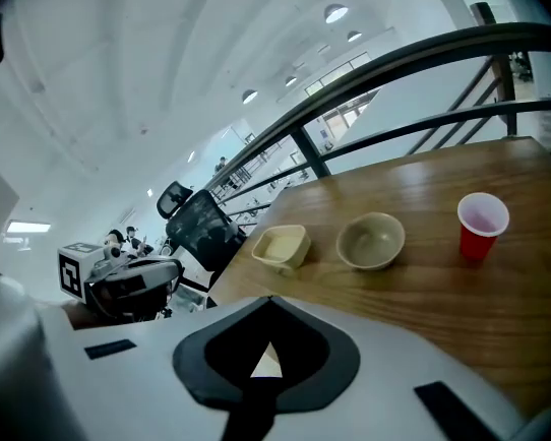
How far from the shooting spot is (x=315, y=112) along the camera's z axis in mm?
484

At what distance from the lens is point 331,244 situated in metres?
0.35

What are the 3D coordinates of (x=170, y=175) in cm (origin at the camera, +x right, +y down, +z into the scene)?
(-325.8, -142.3, 409.1)

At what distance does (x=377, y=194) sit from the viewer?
1.176 feet

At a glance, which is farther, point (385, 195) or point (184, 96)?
point (184, 96)

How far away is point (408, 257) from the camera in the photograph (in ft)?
0.71

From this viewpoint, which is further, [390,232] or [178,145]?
[178,145]

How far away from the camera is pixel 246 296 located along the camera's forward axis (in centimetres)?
39.5

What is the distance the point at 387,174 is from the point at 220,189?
17.113ft

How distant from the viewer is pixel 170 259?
17.9cm

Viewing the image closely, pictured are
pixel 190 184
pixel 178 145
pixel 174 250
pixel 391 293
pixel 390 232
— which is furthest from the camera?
pixel 190 184

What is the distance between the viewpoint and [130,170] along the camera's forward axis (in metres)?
3.03

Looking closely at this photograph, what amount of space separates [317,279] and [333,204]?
9.44 inches

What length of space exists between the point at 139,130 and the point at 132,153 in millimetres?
634

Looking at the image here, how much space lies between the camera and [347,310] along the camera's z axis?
0.744 feet

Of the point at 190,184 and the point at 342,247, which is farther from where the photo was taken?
the point at 190,184

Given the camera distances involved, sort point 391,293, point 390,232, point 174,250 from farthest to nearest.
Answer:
point 174,250, point 390,232, point 391,293

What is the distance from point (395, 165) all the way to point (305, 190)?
348 millimetres

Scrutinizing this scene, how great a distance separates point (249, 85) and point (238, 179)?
3.17 m

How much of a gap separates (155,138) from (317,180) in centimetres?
465.0

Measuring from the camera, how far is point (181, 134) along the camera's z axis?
143.37 inches

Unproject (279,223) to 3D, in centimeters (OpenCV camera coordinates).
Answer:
(1.3, 1.0, 57.8)

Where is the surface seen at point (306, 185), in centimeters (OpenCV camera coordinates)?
(13.8, -15.5, 66.6)
